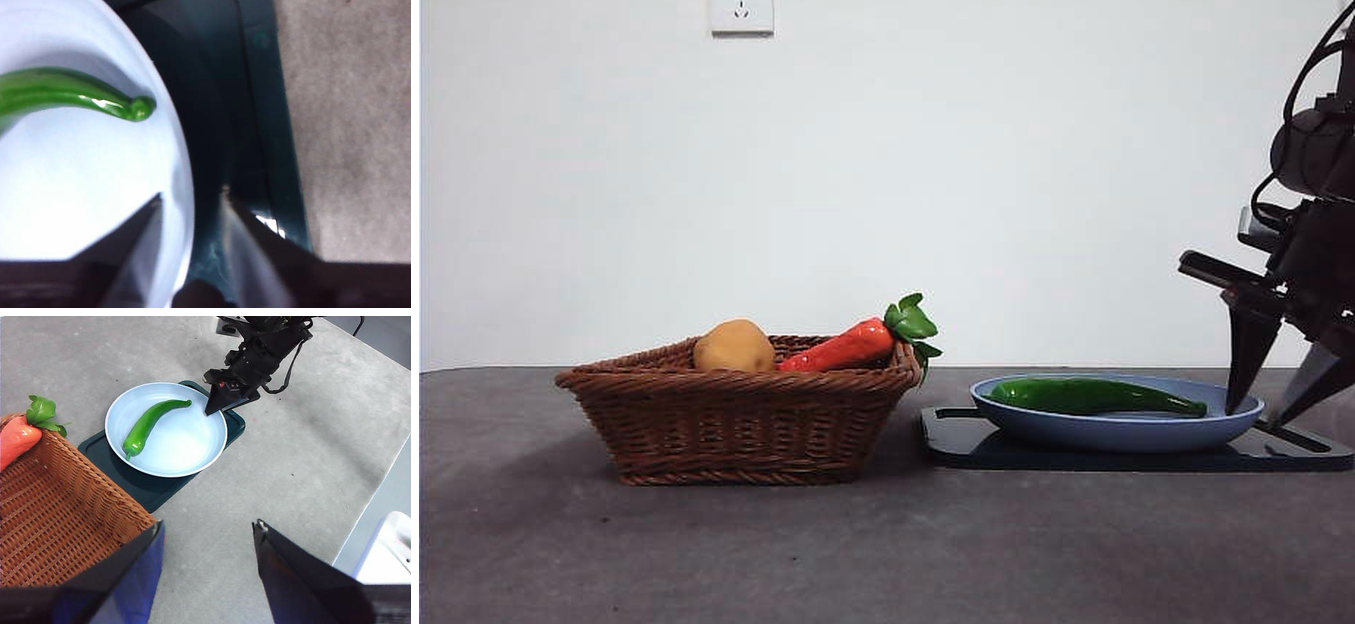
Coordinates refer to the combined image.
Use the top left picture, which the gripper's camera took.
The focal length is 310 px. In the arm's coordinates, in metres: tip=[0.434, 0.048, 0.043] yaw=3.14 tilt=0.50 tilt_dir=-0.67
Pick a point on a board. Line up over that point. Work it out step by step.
Board: pixel (250, 112)
Where the gripper would land: (195, 215)
Error right in the picture ≈ 0.017 m
Error up in the picture ≈ 0.041 m
Picture right, in the arm's axes = (cos(yaw), sin(yaw)) = (cos(3.14), sin(3.14)) = (-1.000, 0.002)
Picture up, in the arm's axes = (-sin(yaw), cos(yaw)) = (-0.002, -1.000)
Move = error right × picture right + error up × picture up = 0.017 × (-1.000, 0.002) + 0.041 × (-0.002, -1.000) = (-0.017, -0.041) m
New position = tip + move = (0.434, 0.048) + (-0.017, -0.041) = (0.417, 0.007) m
Distance to move = √((-0.017)² + (-0.041)²) = 0.044 m
Lined up already (within 0.02 m)? 0.044 ≥ 0.02, so no
